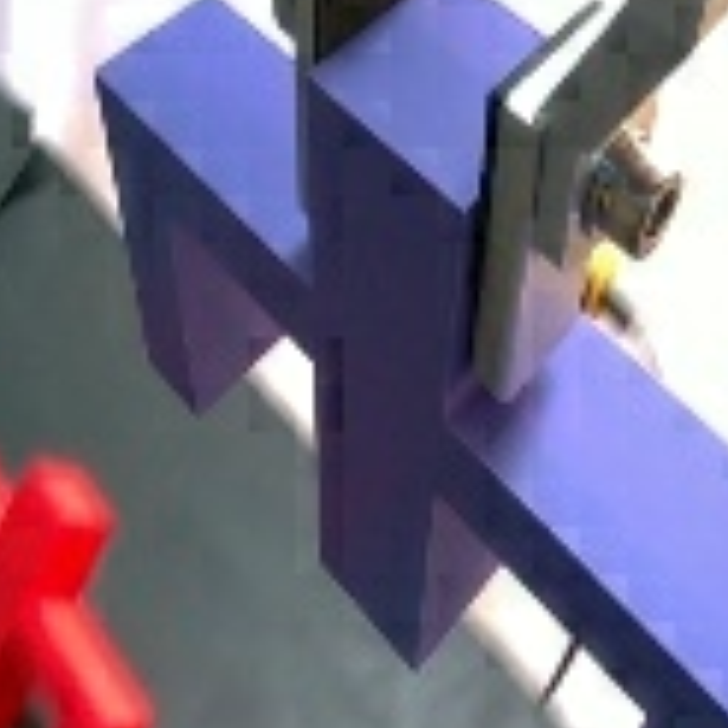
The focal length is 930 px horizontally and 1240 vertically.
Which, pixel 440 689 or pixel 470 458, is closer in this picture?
pixel 470 458

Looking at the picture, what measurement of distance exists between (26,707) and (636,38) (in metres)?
0.427

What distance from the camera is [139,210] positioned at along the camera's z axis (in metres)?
0.195

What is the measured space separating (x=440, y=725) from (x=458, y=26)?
0.374 m

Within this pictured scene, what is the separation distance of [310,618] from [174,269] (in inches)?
12.55

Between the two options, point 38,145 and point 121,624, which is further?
point 38,145

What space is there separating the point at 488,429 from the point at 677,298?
0.578m

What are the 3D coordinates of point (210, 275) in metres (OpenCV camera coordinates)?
(-0.034, -0.014, 0.207)

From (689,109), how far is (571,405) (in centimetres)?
58.9

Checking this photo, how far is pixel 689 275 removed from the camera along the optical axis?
677 millimetres

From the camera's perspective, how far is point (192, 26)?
0.630 feet

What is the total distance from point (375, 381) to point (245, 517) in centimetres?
38.2

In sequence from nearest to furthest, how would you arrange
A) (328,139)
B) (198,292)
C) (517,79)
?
(517,79) → (328,139) → (198,292)

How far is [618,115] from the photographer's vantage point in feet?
0.347

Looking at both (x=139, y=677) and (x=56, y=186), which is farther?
(x=56, y=186)

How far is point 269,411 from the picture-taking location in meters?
0.563

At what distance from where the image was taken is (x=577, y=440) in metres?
0.144

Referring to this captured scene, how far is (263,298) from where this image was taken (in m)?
0.171

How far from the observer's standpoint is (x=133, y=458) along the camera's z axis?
53.5 cm

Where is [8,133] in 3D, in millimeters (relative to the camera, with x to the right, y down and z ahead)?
(-241, -117, 638)

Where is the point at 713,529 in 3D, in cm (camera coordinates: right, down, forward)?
(5.2, 1.9, 13.7)

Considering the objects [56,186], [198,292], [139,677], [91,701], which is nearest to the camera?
[198,292]

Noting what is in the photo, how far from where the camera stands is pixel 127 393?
55.9cm
